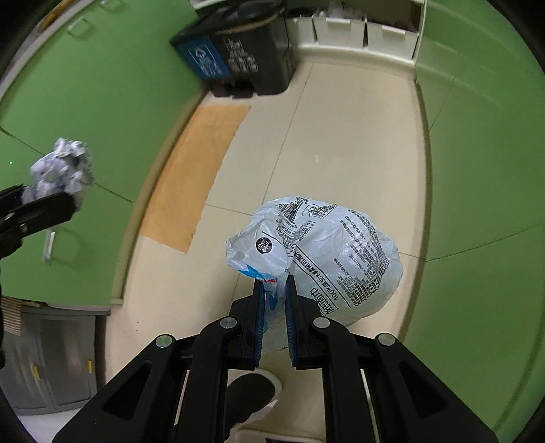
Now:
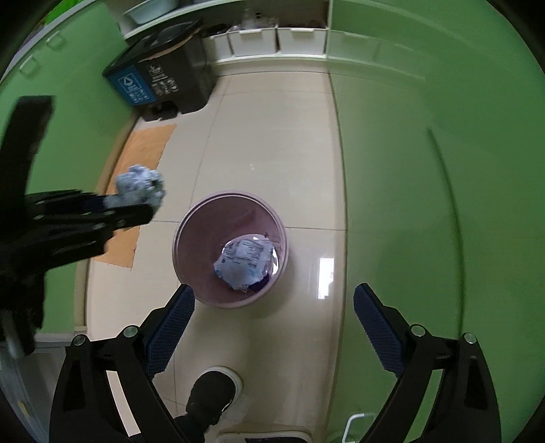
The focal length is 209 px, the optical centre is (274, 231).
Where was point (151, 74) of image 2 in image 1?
[229, 48]
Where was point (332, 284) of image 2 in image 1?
[395, 310]
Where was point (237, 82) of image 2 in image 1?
[320, 72]
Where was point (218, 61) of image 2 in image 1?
[301, 46]
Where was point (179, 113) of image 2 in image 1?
[255, 94]
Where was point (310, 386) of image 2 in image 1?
hidden
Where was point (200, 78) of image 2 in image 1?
[282, 61]
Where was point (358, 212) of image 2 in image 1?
[444, 249]
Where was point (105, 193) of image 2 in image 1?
[162, 168]
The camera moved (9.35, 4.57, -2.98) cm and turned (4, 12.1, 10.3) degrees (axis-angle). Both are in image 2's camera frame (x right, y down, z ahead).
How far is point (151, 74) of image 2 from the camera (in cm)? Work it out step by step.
In image 1: (229, 48)
Lens distortion: too large to triangulate
Depth: about 50.5 cm
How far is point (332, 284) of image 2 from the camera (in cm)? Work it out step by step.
In image 1: (395, 310)
Lens distortion: too large to triangulate
Depth: about 52.0 cm
